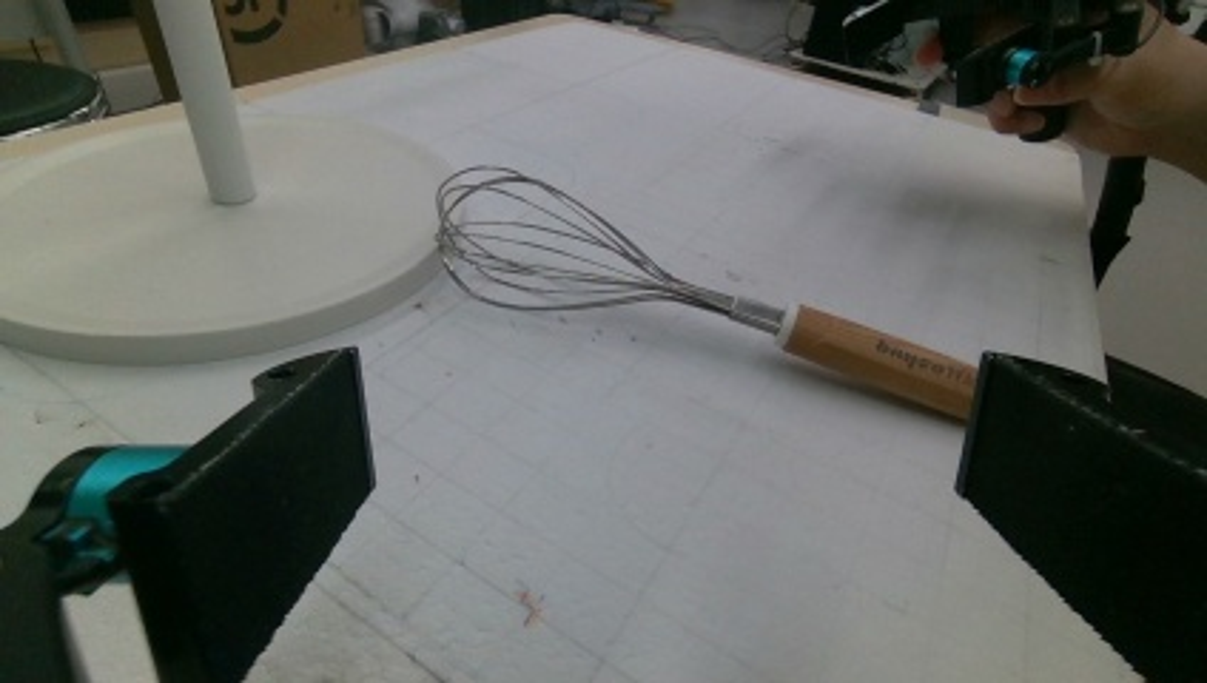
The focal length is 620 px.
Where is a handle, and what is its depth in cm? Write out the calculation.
Pixel: (903, 368)
Edge pixels: (871, 383), (888, 337)
Size in the image = √((888 − 871)² + (383 − 337)²) = 49 px
Actual size ≈ 1.9 cm
Depth = focal length × actual size / size in the image = 620 × 1.9 / 49 = 24.0 cm
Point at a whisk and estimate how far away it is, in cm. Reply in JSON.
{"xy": [533, 251], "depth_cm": 29.8}
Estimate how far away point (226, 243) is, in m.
0.25
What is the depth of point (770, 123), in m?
0.48
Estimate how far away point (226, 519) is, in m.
0.06
